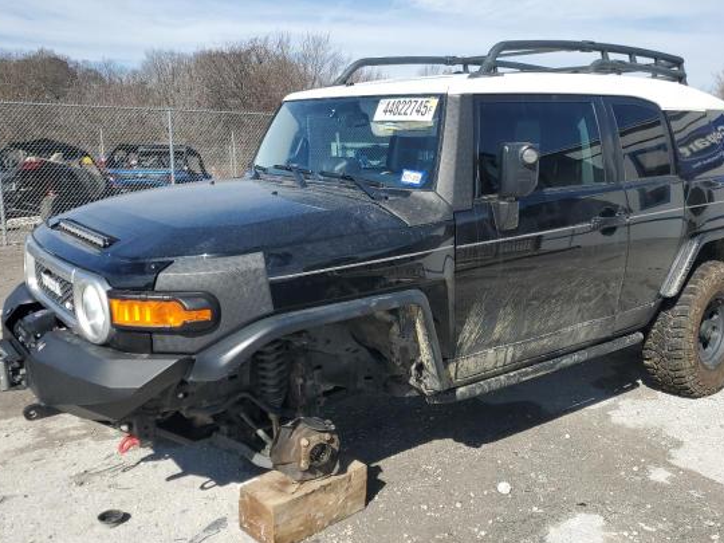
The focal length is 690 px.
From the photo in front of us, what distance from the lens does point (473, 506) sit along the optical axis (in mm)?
3493

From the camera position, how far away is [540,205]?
368cm

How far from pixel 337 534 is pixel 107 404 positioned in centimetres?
125

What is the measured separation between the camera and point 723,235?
4869 millimetres

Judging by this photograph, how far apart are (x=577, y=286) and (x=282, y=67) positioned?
82.1 ft

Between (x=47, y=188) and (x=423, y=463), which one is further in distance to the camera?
(x=47, y=188)

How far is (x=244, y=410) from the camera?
320 cm

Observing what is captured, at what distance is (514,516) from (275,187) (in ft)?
6.90

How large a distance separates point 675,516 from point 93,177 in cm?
1144

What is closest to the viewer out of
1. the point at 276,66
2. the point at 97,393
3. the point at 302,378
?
the point at 97,393

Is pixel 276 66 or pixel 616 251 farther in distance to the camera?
pixel 276 66

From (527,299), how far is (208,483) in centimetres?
198

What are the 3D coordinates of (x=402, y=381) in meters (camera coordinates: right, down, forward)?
(0.20, 0.55, 3.45)

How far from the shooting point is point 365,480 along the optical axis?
3.40 m

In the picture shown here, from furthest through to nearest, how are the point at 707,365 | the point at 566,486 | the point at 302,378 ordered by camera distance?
the point at 707,365, the point at 566,486, the point at 302,378

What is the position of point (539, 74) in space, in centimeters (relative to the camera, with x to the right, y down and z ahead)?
(102, -113, 400)

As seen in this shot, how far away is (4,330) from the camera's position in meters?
3.48

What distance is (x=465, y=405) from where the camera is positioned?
4.77 meters

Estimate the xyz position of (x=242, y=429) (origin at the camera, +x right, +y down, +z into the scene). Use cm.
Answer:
(-56, 74, 326)

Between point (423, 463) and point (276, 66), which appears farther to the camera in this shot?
point (276, 66)

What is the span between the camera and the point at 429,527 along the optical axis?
330 cm

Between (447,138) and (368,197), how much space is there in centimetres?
49

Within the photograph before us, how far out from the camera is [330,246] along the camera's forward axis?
9.77ft
